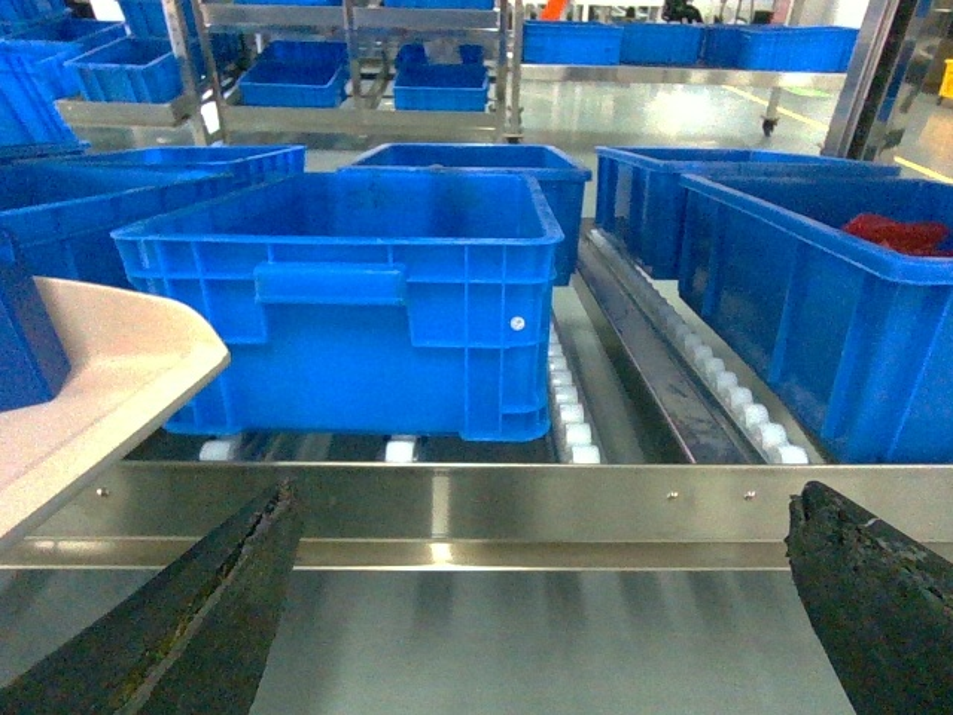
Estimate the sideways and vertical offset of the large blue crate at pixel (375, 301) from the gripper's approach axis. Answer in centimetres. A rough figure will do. 9 centimetres left, 9 centimetres down
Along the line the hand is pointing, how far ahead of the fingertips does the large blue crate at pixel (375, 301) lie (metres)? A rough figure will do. 0.30 metres
